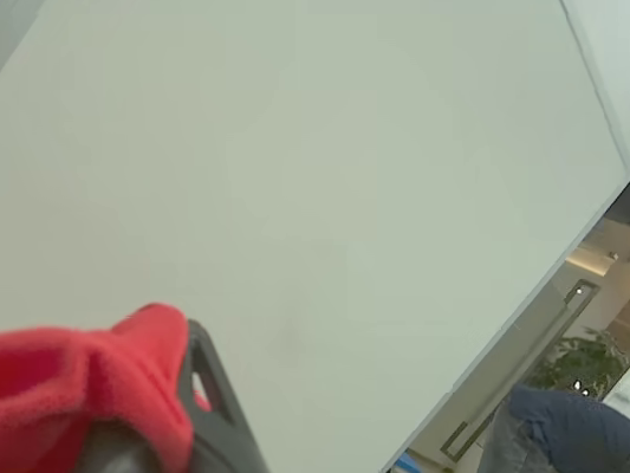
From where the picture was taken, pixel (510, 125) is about 89.7cm away.
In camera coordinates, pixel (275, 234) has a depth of 72.0cm.
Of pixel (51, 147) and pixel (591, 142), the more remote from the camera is pixel (591, 142).
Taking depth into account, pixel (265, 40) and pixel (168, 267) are 25.6cm apart.
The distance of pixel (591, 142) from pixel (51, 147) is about 85.3cm.
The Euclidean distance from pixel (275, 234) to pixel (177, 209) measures 14.5cm.
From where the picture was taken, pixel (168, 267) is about 63.9cm away.
